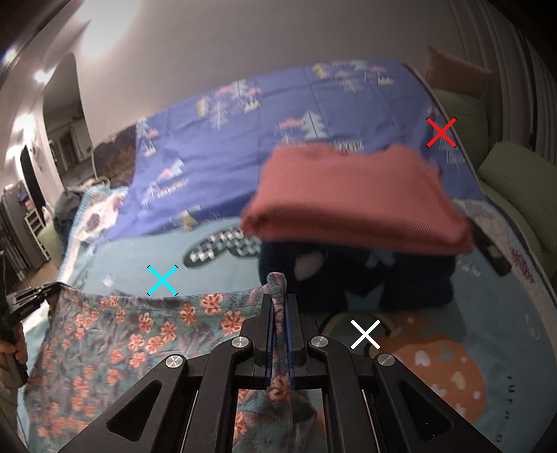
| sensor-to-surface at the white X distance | 17 cm |
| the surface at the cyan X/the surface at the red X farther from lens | the surface at the red X |
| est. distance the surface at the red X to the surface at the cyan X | 95 cm |
